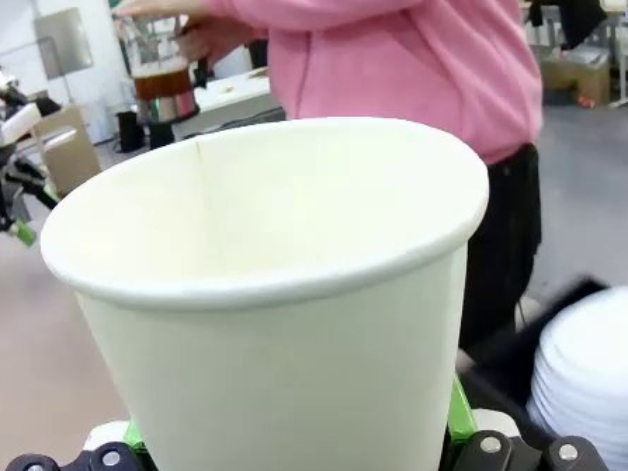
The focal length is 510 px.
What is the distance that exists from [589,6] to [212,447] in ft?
15.23

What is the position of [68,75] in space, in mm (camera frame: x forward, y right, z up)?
(5701, -3052, 2038)

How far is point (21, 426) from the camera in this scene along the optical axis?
1.406 ft

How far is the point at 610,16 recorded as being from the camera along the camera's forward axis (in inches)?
144.96

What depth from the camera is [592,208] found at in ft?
7.89

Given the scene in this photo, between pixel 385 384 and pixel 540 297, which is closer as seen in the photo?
pixel 385 384

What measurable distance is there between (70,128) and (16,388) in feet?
1.56

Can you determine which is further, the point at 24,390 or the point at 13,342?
the point at 13,342

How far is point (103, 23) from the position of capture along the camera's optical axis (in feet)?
18.83

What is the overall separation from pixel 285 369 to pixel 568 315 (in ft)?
0.74

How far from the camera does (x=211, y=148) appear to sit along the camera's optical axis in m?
0.13

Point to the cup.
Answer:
(284,315)

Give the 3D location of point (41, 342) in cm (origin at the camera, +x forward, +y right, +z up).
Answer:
(56.2, -33.6, -13.3)

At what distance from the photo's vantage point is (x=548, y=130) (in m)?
3.54

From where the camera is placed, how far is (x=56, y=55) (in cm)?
554.9

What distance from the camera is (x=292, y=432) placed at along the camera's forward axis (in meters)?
0.07

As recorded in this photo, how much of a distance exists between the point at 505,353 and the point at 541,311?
3.5cm
